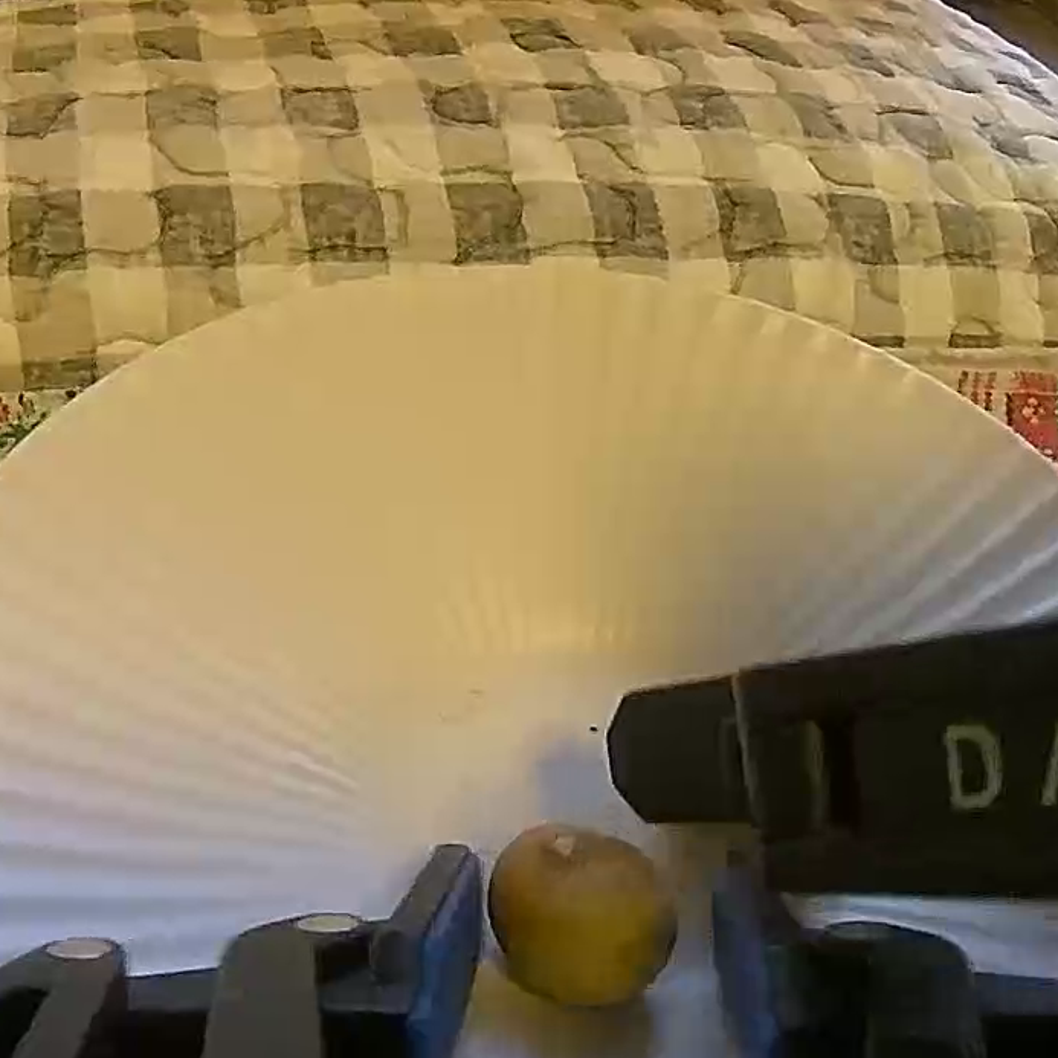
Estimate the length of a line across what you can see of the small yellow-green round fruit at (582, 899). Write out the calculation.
Real span ≈ 2.6 cm
Opposite edges: (582, 828), (582, 1009)
Span in pixels = 1009 - 828 = 181 px
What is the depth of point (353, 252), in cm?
21.7
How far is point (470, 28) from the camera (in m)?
0.26
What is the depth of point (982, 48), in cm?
33.7
